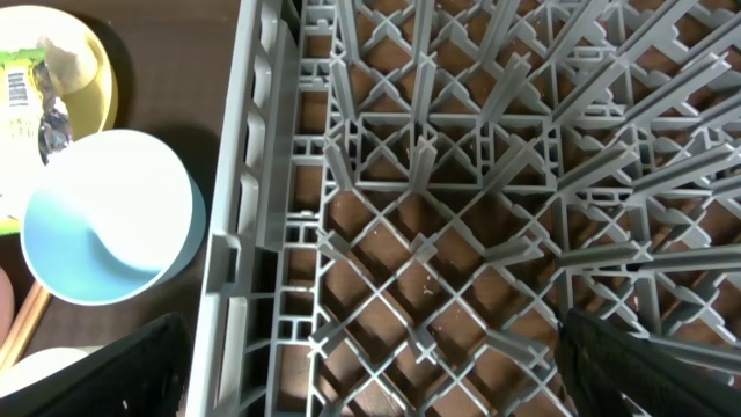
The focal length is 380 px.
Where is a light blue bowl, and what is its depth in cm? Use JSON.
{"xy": [104, 214], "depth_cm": 29.2}
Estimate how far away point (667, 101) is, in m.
0.242
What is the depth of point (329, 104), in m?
0.299
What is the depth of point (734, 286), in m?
0.258
